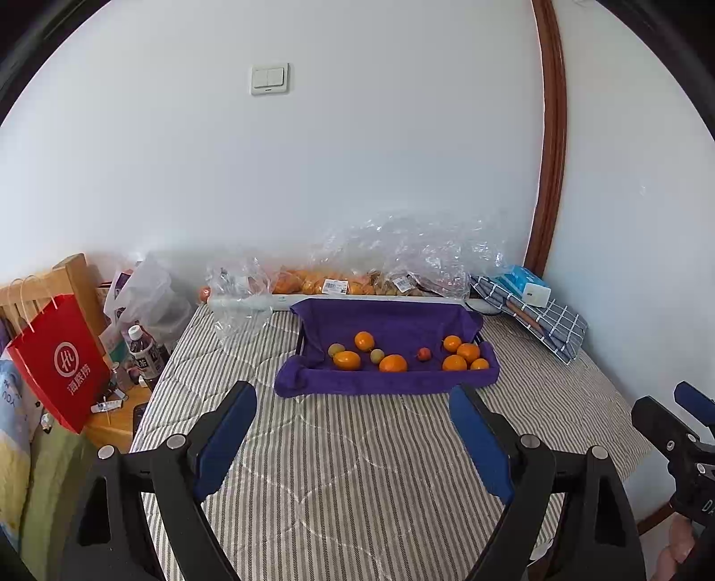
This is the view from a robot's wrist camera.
> Hey, which is nearer the camera, pixel x=323, y=506 or pixel x=268, y=357?
Pixel x=323, y=506.
> In terms of distance to the camera, which is greater: pixel x=435, y=246 or pixel x=431, y=514?
Pixel x=435, y=246.
> In this picture, how far from the camera is pixel x=435, y=286? Answer in centimetres.
60.6 cm.
> Does pixel x=255, y=109 lie beyond 30 cm of the camera? Reply YES or NO.
YES.
> please estimate depth for pixel x=394, y=391
Answer in centimetres.
39.5 cm.
